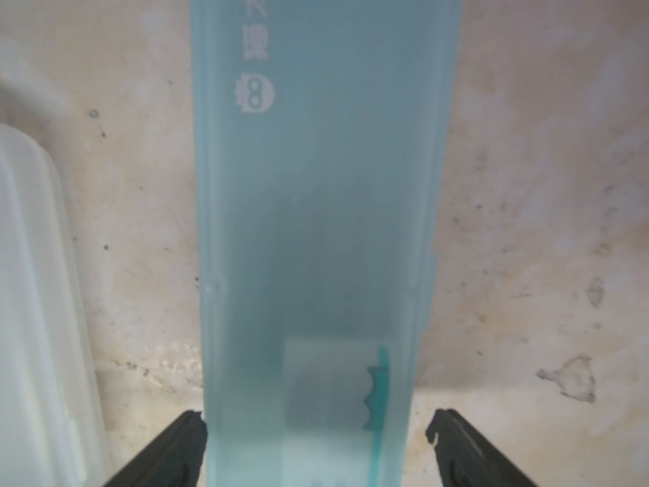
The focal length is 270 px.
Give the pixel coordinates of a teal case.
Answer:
[313, 211]

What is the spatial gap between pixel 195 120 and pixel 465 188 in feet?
0.318

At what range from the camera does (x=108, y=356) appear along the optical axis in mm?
103

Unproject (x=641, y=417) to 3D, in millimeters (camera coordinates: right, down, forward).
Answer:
(143, 73, 121)

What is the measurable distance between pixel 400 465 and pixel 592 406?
88 millimetres

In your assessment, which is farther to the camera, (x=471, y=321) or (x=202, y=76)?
(x=471, y=321)

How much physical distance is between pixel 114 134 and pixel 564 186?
160mm

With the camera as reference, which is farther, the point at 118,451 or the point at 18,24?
the point at 118,451

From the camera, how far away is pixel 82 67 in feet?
0.291

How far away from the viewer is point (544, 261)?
0.107 meters

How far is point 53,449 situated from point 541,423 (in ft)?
0.648

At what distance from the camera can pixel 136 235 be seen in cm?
9.7

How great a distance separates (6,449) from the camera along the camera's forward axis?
0.094 metres

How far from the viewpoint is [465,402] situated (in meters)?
0.115

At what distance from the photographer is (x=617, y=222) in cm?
10.7

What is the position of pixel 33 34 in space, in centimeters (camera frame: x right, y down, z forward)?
(-9.1, -6.1, 8.7)

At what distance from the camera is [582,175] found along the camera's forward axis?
0.339ft
